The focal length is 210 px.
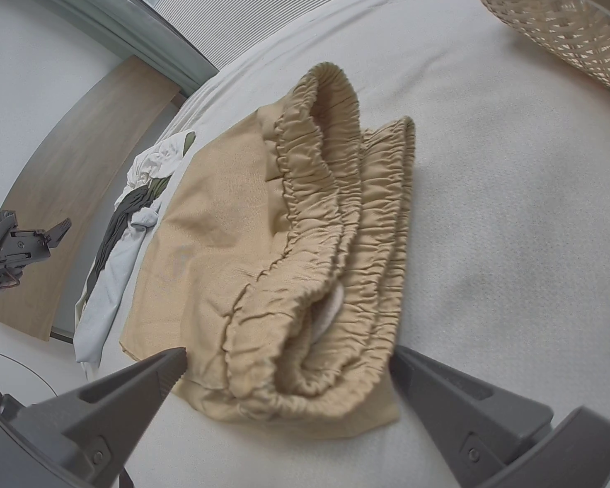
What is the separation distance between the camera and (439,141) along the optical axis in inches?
4.22

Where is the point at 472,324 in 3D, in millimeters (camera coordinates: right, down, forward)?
(66, 31, 70)

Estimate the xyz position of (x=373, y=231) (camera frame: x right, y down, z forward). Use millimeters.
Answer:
(28, -5, 88)

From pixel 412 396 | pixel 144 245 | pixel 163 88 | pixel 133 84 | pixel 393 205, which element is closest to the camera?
pixel 412 396

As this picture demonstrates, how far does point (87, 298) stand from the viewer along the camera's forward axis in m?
0.348

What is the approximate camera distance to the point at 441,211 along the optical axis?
9.4 cm

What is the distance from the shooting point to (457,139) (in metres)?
0.101

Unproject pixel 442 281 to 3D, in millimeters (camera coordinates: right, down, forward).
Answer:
(59, 16, 83)

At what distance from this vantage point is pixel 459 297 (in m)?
0.076

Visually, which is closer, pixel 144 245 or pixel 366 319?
pixel 366 319

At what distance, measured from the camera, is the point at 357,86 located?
0.172 m

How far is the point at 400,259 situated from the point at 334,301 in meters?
0.033

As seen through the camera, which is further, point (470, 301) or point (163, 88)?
point (163, 88)

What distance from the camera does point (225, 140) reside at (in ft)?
0.632

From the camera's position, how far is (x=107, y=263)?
1.156 feet

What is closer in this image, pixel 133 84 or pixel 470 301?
pixel 470 301

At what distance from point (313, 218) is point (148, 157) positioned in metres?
0.586

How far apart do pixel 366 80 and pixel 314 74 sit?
0.126 metres

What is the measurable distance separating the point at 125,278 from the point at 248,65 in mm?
628

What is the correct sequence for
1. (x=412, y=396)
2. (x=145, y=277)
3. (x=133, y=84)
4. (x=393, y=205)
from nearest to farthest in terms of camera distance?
(x=412, y=396) → (x=393, y=205) → (x=145, y=277) → (x=133, y=84)

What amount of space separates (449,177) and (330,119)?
2.64 inches

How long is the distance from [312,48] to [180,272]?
39.8cm

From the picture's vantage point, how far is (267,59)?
41.2cm
